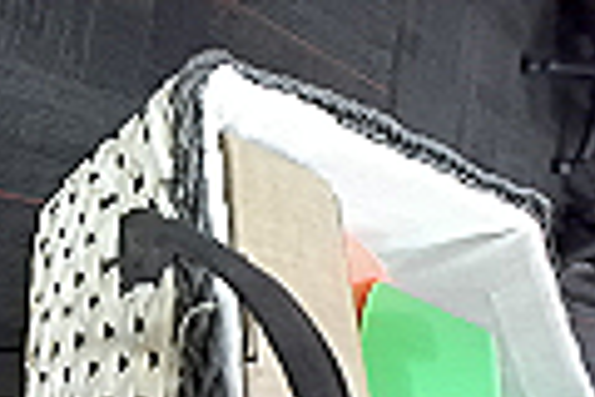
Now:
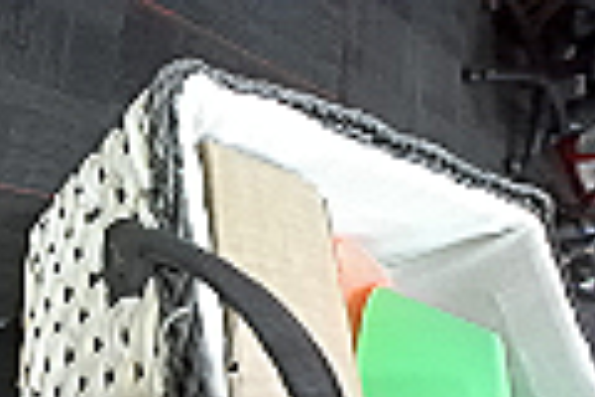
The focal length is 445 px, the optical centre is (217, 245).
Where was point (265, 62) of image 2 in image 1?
[311, 47]
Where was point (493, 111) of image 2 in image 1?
[547, 105]
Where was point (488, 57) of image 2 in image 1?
[549, 44]
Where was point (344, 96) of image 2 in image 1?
[395, 87]
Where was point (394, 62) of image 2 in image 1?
[450, 48]
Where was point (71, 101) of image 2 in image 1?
[93, 94]
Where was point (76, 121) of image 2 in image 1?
[99, 119]
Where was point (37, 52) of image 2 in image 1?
[54, 34]
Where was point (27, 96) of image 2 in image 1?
[42, 89]
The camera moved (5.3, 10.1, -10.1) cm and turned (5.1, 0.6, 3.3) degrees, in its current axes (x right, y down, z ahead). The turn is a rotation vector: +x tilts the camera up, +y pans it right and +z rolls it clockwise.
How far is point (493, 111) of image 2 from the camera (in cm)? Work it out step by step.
In image 1: (547, 105)
Lens distortion: small
With the camera's turn undone = (547, 105) rotated by (-5.1, -0.6, -3.3) degrees = (525, 130)
Parallax in x = 525 − 493 = 32 px
Pixels from centre = 525 − 217 = 308 px
Depth = (focal length × move right − pixels from centre × move ahead) / parallax = (445 × 5.3 − 308 × (-10.1)) / 32 = (2358.5 − (-3110.8)) / 32 = 5469.3 / 32 = 170.9 cm
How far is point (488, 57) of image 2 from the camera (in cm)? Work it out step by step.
In image 1: (549, 44)
Lens distortion: small
With the camera's turn undone = (549, 44) rotated by (-5.1, -0.6, -3.3) degrees = (519, 74)
Parallax in x = 519 − 488 = 31 px
Pixels from centre = 519 − 217 = 302 px
Depth = (focal length × move right − pixels from centre × move ahead) / parallax = (445 × 5.3 − 302 × (-10.1)) / 31 = (2358.5 − (-3050.2)) / 31 = 5408.7 / 31 = 174.5 cm
